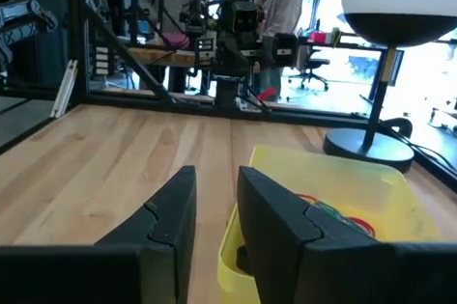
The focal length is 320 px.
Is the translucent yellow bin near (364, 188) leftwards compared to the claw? No.
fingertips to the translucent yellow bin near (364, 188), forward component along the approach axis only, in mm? 271 mm.
